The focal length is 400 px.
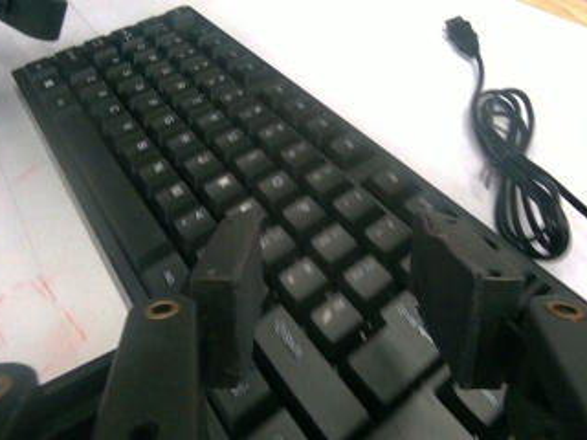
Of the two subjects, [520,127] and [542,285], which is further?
[520,127]

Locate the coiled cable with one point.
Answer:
(521, 184)

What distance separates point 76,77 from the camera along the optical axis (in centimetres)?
23.6

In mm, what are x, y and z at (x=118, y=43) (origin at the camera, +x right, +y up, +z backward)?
(-114, 115, -260)

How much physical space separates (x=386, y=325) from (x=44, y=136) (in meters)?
0.199

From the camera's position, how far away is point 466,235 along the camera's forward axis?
0.085m

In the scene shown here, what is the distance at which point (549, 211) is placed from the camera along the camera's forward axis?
0.518 ft

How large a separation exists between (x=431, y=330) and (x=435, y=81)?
21.1 cm

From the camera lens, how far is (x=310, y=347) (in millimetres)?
130

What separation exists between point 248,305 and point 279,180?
3.88 inches

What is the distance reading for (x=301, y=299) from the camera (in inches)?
5.49

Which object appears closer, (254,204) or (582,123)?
(254,204)

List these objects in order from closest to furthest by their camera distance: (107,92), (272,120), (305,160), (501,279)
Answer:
(501,279) → (305,160) → (272,120) → (107,92)

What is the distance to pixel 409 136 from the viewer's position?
0.733ft

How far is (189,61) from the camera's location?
0.785 ft

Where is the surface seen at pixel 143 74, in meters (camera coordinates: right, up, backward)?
(-0.089, 0.087, -0.238)

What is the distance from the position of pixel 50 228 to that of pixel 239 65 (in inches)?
5.26

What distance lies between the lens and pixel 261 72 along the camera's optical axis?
22.9 centimetres
